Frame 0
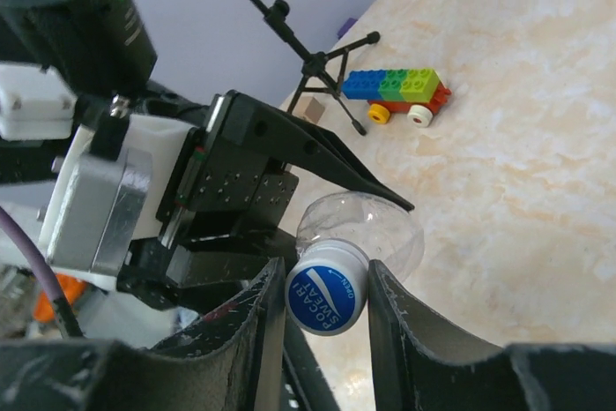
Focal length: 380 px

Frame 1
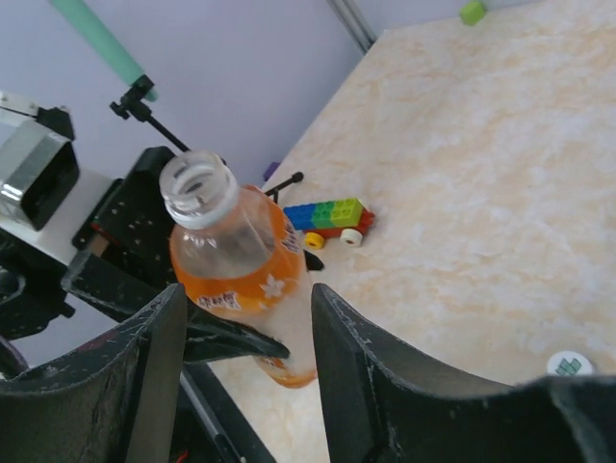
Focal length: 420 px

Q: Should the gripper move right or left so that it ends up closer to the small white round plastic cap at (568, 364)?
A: right
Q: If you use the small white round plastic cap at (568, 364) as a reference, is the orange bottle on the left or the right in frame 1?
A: left
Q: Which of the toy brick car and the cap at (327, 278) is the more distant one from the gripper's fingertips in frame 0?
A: the toy brick car
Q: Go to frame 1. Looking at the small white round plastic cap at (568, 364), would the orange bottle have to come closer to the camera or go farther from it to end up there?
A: farther
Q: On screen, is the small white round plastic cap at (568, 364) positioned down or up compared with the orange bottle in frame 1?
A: down
